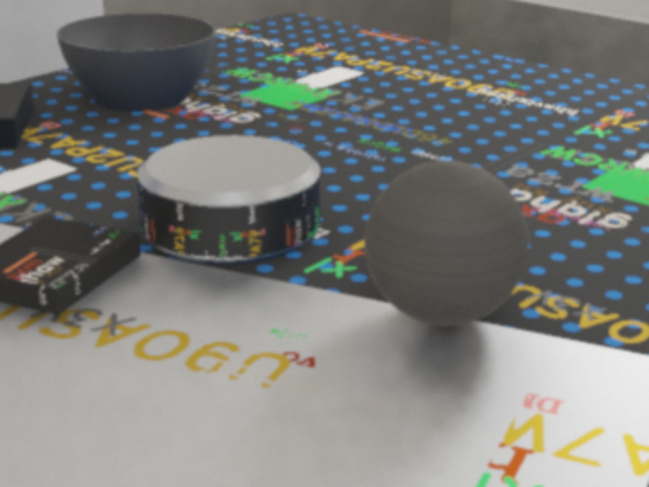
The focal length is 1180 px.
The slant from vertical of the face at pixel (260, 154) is 90°.
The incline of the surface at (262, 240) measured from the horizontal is 90°.
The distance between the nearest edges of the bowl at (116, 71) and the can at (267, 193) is 5.3 inches.
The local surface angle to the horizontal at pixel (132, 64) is 76°.
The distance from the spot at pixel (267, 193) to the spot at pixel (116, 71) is 8.9 inches.
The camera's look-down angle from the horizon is 24°.
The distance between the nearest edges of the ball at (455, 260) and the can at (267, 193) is 2.1 inches.
